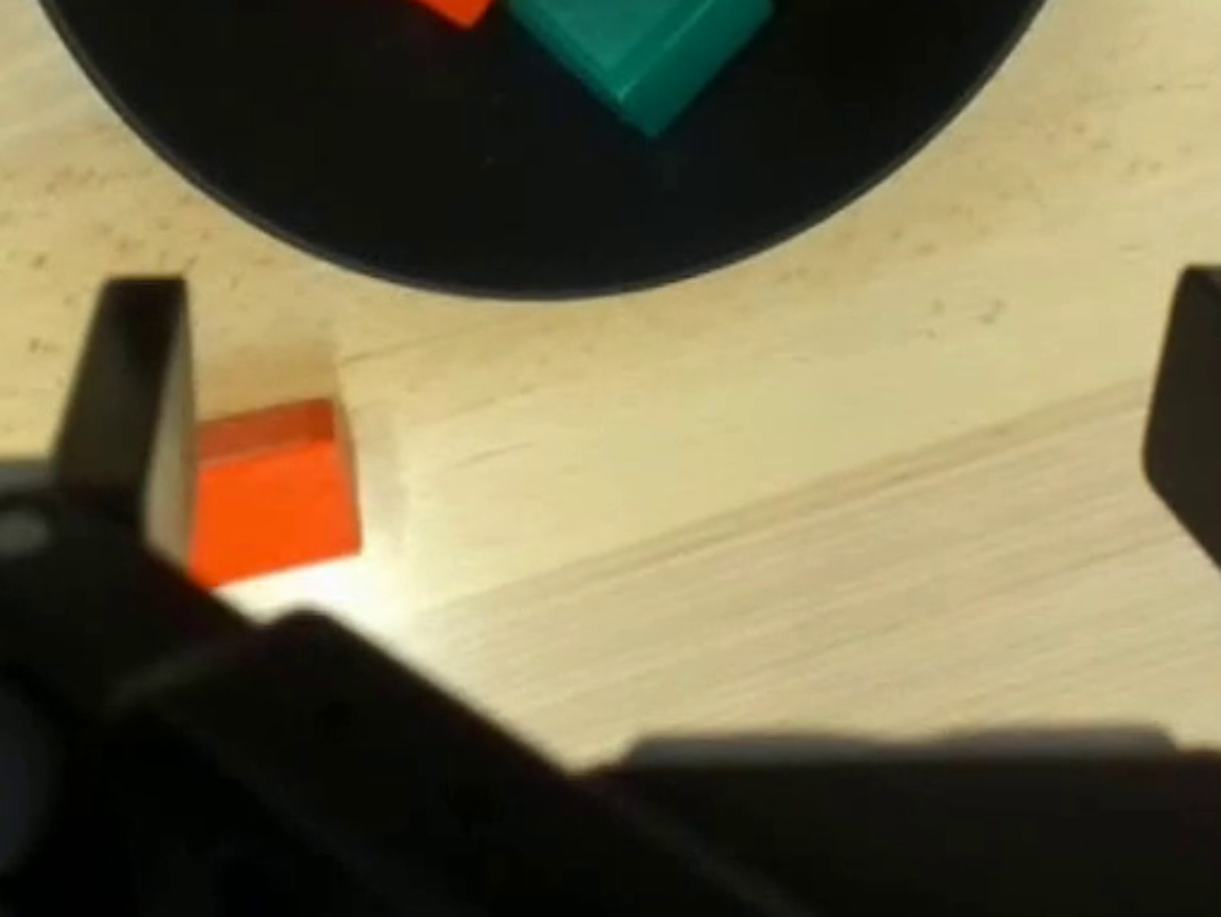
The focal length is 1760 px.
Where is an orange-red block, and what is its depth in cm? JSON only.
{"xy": [276, 480], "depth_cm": 34.4}
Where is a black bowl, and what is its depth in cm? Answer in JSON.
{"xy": [381, 132], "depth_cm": 30.7}
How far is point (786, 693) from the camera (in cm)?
39.9
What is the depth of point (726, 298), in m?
0.361
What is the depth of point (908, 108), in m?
0.280
